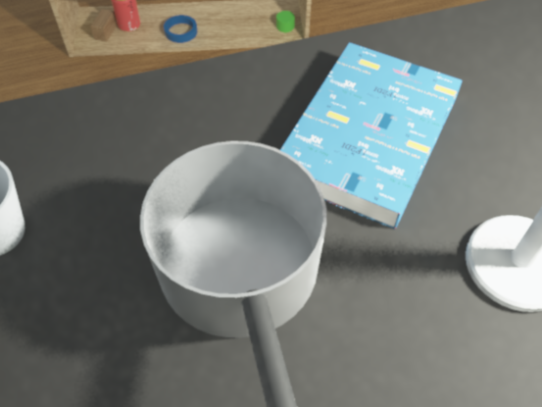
How far is the book @ (x=372, y=131) located from the pot @ (x=237, y=247), in inches?
8.1

depth from camera for the point at (x=373, y=21)
Give it in inches.
74.0

the point at (x=424, y=375) vs the point at (x=521, y=175), which is further away
point at (x=521, y=175)

Say the depth of the book @ (x=372, y=131). Give it in inches.
27.5

